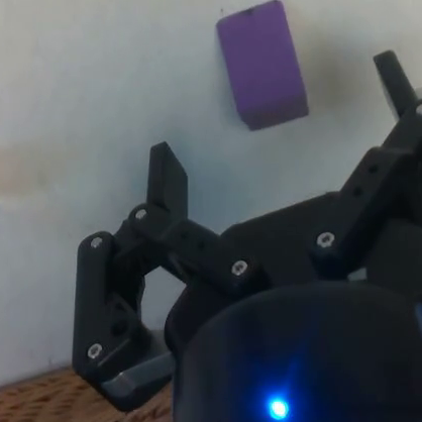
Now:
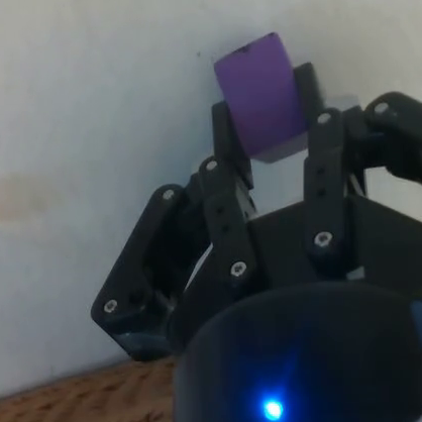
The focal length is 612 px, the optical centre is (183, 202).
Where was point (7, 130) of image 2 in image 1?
[9, 95]
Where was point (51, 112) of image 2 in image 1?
[59, 75]
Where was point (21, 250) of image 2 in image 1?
[21, 229]
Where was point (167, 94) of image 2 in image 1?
[186, 58]
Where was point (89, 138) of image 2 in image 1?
[99, 106]
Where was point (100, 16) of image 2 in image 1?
out of view
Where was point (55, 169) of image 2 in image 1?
[60, 139]
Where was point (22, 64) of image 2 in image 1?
[28, 19]
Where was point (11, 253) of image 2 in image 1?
[10, 232]
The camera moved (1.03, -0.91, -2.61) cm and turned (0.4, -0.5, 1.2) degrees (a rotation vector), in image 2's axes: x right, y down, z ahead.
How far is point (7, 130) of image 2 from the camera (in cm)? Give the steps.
Match in image 1: (9, 95)
Lens distortion: small
With the camera's turn undone = (9, 95) rotated by (-0.4, 0.5, -1.2) degrees = (13, 103)
Parallax in y = 103 - 130 = -27 px
Pixels from centre = 103 - 202 = -99 px
Depth = (focal length * move down - pixels from centre * move ahead) / parallax = (612 * (-0.91) - (-99) * (-2.61)) / (-27) = (-556.92 - 258.39) / (-27) = -815.31 / (-27) = 30.2 cm
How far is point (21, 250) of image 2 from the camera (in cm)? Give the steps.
Match in image 1: (21, 229)
Lens distortion: small
With the camera's turn undone = (21, 229) rotated by (-0.4, 0.5, -1.2) degrees = (27, 237)
Parallax in y = 237 - 250 = -13 px
Pixels from centre = 237 - 202 = 35 px
Depth = (focal length * move down - pixels from centre * move ahead) / parallax = (612 * (-0.91) - 35 * (-2.61)) / (-13) = (-556.92 - (-91.35)) / (-13) = -465.57 / (-13) = 35.8 cm
